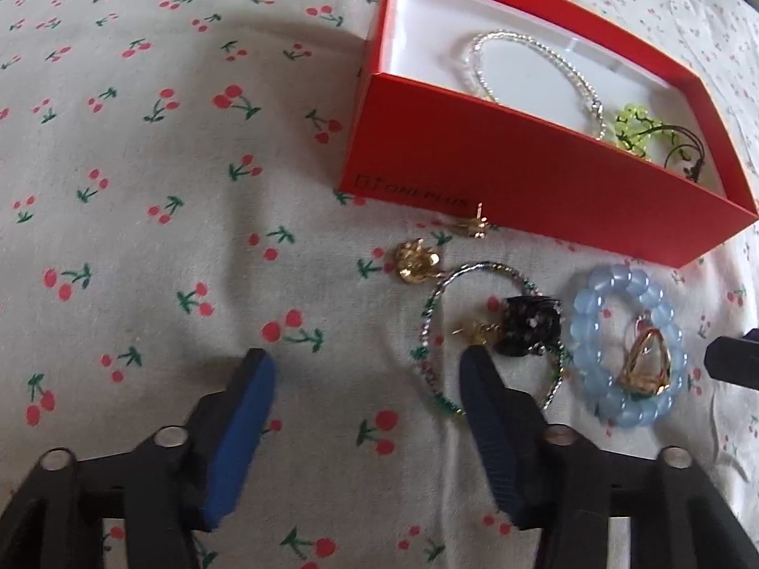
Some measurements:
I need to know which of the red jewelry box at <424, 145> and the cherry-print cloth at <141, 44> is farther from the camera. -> The cherry-print cloth
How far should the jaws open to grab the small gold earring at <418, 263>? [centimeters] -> About 1.6 centimeters
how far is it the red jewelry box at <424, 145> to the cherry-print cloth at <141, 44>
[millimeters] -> About 143 millimeters
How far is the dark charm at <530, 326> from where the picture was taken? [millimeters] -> About 130 millimeters
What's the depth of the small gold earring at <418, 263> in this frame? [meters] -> About 0.138 meters
